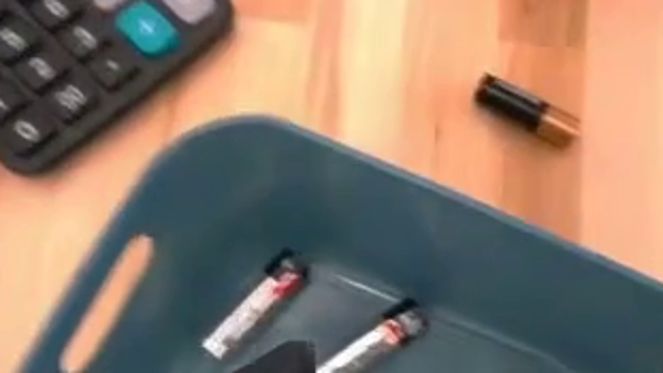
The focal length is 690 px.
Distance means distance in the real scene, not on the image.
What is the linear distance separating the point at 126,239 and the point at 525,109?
174 mm

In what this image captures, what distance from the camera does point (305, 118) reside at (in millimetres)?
313

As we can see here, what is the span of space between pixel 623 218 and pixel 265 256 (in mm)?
153

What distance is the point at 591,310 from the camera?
22.7 centimetres

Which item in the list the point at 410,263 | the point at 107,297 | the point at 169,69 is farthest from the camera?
the point at 169,69

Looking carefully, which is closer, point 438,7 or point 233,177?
point 233,177

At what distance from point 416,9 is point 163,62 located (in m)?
0.117

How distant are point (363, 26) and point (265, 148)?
0.403 feet

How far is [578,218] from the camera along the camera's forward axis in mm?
288

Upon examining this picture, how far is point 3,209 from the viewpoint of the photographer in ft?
0.990

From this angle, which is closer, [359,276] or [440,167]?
[359,276]

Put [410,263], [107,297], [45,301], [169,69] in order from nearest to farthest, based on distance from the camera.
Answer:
[107,297]
[410,263]
[45,301]
[169,69]

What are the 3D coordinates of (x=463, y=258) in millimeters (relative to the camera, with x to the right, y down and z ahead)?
(47, 26, 241)

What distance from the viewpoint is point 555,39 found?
12.75 inches

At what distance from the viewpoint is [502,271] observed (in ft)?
0.774

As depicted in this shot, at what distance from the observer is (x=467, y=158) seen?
0.989ft

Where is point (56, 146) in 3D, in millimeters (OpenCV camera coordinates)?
(-108, -15, 298)

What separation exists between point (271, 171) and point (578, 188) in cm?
13.8

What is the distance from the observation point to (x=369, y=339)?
0.260 m

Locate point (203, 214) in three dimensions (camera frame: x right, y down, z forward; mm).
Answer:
(-42, 10, 244)

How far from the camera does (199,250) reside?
0.253 metres

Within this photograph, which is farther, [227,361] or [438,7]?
[438,7]

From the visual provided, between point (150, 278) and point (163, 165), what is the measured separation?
41 mm
